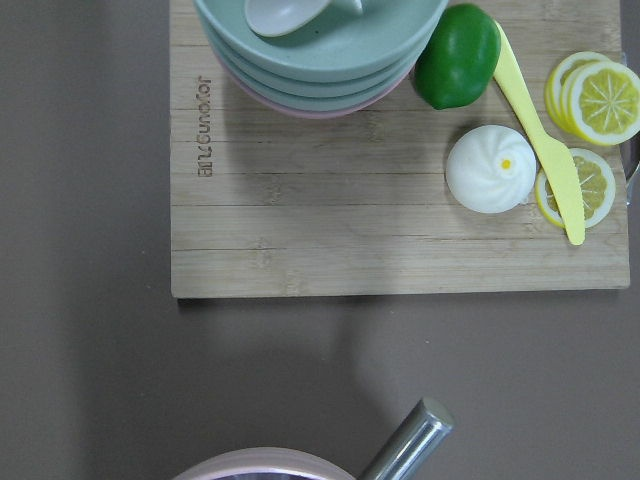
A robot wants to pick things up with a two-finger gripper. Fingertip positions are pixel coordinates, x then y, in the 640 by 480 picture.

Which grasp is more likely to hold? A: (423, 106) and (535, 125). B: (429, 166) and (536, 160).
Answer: B

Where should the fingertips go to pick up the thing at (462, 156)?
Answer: [[462, 118], [506, 226]]

